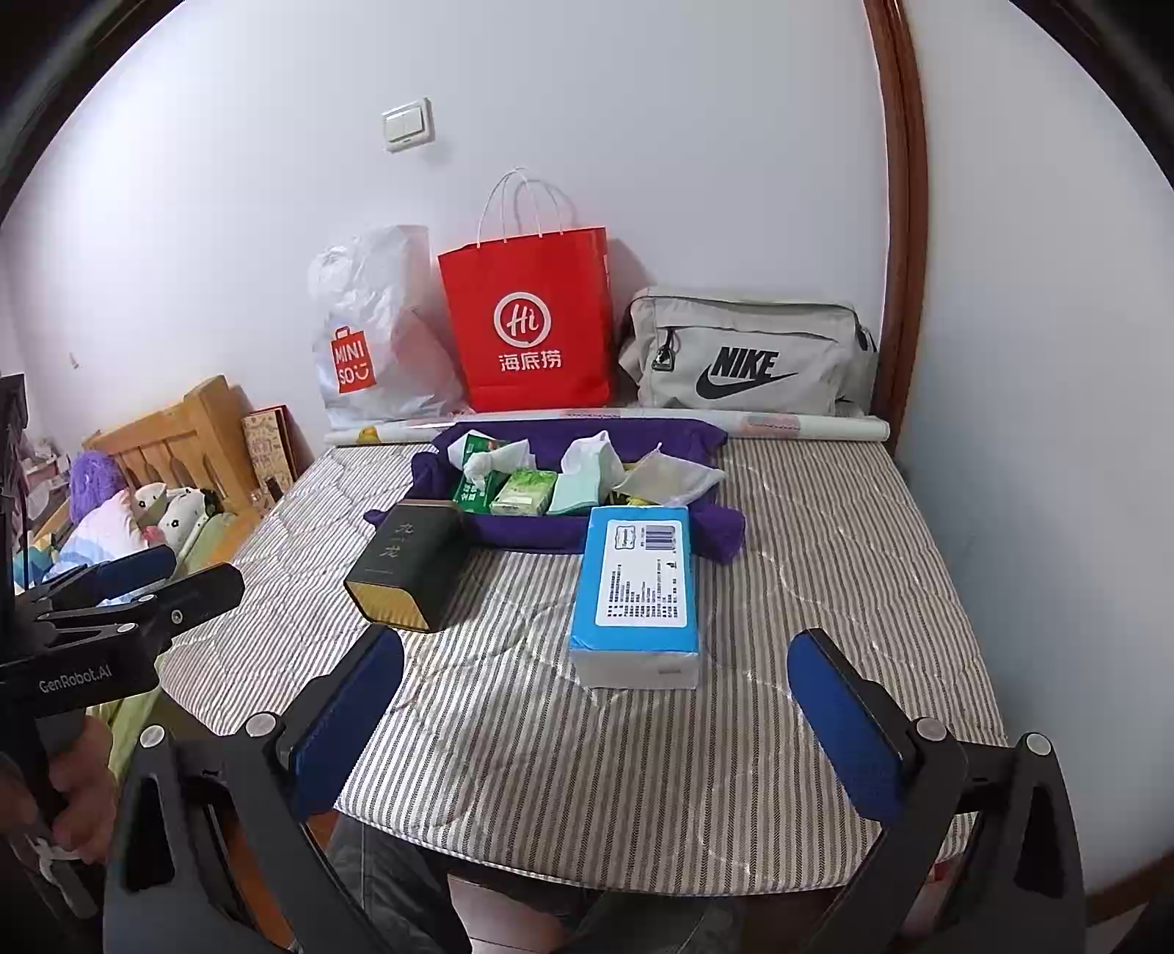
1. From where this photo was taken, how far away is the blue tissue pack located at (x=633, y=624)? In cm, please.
I'd estimate 30.5 cm.
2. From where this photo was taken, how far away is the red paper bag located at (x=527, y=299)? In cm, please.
I'd estimate 58.7 cm.
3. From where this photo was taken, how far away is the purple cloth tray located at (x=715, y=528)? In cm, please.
I'd estimate 40.6 cm.
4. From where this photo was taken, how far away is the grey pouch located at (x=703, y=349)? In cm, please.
I'd estimate 58.0 cm.
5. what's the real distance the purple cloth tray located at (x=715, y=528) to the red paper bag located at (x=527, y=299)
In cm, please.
Roughly 41.2 cm.
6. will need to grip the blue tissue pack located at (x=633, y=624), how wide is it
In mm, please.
I'd put it at 87 mm.
